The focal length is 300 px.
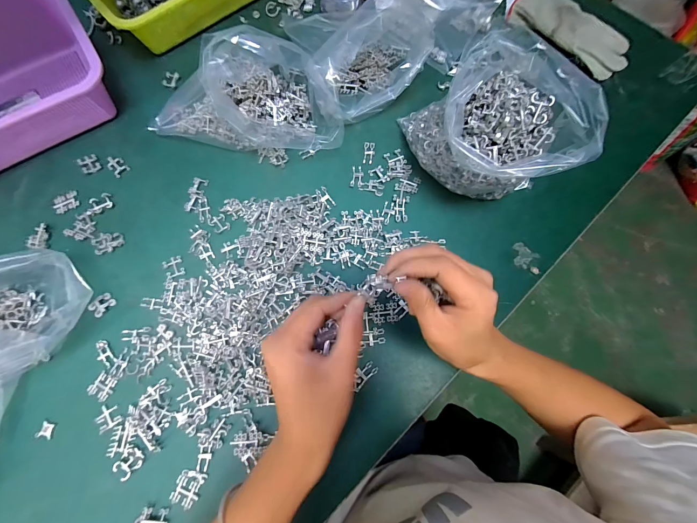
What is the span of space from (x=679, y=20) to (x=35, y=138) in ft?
5.53

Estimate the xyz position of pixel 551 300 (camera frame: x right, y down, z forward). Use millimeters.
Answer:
(770, 146, 1140)

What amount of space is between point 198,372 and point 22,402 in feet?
0.70

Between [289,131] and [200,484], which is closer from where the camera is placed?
[200,484]

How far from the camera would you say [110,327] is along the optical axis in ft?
1.23

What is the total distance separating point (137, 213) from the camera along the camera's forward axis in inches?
16.11

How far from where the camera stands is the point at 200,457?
0.34 m

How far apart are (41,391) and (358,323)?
1.365ft

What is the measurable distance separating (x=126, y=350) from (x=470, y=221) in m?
0.47

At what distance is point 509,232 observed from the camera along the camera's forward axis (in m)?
0.41

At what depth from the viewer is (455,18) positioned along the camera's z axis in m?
0.49

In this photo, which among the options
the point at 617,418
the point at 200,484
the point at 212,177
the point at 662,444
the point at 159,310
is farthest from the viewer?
the point at 212,177

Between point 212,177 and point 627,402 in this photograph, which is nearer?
point 627,402

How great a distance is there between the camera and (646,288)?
45.19 inches

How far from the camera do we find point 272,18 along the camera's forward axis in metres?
0.50

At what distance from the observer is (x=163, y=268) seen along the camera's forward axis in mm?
388

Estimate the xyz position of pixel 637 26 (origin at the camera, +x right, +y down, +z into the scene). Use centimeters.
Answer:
(45.4, -36.8, 47.1)

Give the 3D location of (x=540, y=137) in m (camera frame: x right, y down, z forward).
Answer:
(0.201, -0.130, 0.313)

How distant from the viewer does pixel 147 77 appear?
458 mm

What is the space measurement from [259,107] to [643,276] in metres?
1.47

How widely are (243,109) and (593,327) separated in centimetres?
138.1

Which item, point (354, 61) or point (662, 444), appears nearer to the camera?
point (662, 444)

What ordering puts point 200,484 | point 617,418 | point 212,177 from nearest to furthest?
point 617,418
point 200,484
point 212,177
